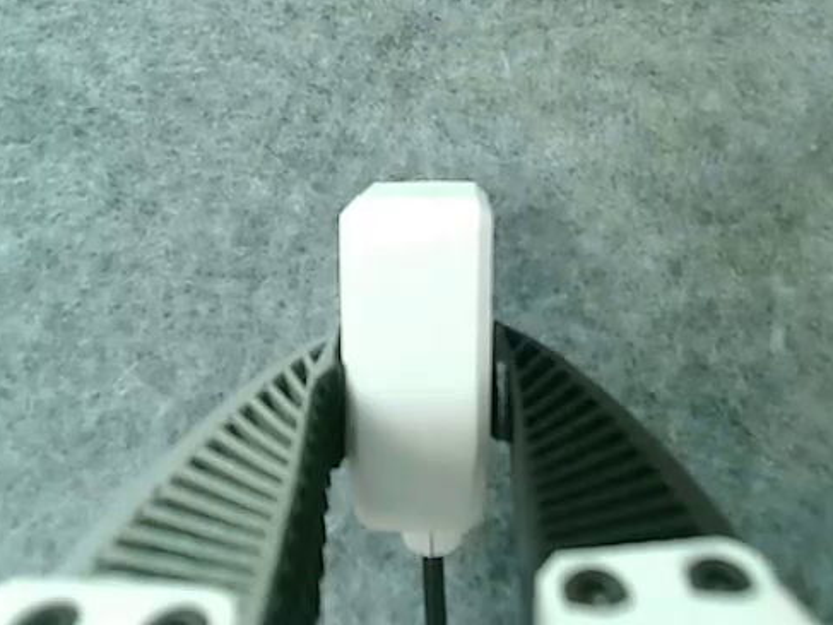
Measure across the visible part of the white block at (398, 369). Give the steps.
Physical size ≈ 2.2 cm
Opposite edges: (344, 369), (490, 369)
Size in the image = 490 - 344 = 146 px
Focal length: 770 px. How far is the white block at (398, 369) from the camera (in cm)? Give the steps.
Distance = focal length * physical size / size in the image = 770 * 2.2 / 146 = 11.6 cm
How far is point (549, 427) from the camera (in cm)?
10.1
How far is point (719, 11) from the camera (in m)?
0.20
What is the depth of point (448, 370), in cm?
11.3
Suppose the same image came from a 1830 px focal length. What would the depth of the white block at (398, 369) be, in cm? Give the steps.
Distance = focal length * physical size / size in the image = 1830 * 2.2 / 146 = 27.6 cm
